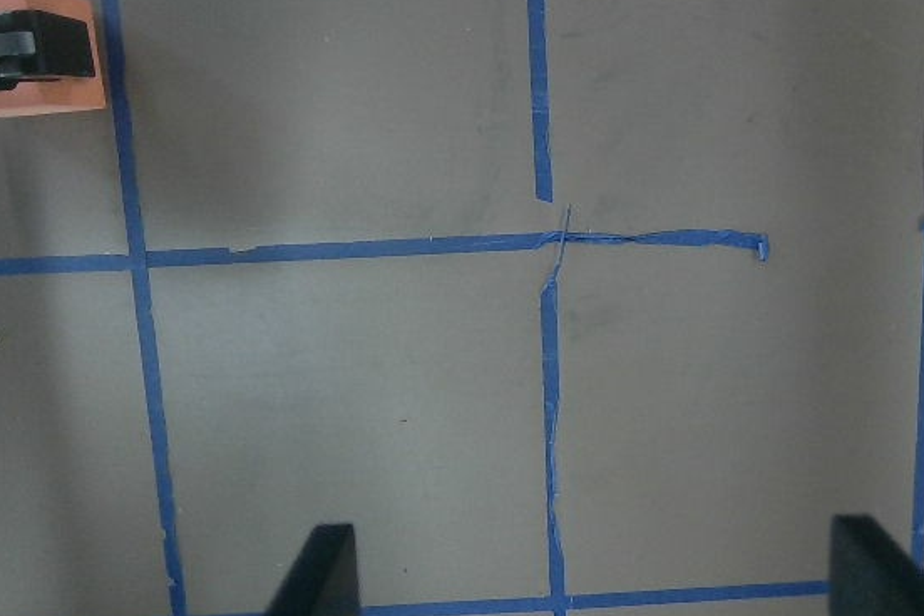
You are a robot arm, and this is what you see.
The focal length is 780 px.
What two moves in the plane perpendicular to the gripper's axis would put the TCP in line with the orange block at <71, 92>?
Left by 251 mm; up by 118 mm
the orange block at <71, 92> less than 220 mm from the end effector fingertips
No
